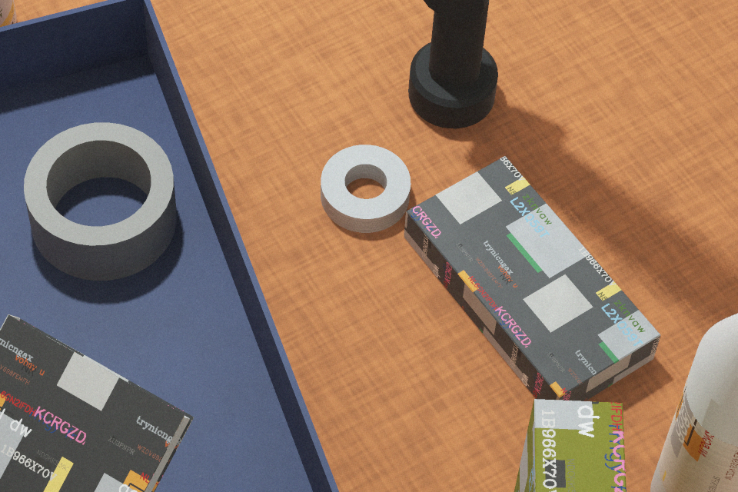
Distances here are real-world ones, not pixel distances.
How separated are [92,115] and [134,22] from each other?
7.9 centimetres

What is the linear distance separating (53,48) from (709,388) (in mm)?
597

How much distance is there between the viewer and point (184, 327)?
144.3cm

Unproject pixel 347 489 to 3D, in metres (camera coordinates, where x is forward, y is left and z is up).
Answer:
(1.381, 0.015, -0.169)

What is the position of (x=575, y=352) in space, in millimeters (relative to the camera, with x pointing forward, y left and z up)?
(1404, -145, -75)

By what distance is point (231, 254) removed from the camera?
1437 millimetres

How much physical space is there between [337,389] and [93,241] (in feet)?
0.67

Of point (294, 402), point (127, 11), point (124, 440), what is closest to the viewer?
point (124, 440)

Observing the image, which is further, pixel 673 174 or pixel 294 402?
pixel 673 174

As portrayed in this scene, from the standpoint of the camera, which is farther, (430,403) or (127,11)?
(127,11)

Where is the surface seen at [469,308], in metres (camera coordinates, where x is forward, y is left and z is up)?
(1.450, -0.073, -0.046)

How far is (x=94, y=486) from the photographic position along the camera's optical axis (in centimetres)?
122.7

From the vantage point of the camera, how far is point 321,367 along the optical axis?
1.43m

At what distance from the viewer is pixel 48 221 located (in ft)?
4.70

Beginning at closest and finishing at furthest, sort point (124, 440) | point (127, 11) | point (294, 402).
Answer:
point (124, 440) < point (294, 402) < point (127, 11)

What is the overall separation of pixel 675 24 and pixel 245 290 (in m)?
0.44

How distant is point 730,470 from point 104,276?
0.48 meters

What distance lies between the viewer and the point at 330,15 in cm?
160.6

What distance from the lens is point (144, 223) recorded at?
4.702 feet

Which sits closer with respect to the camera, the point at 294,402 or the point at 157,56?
the point at 294,402

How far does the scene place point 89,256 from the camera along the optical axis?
1.43 metres

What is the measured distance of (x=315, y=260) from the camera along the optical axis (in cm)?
148.1

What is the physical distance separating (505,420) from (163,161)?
313 millimetres
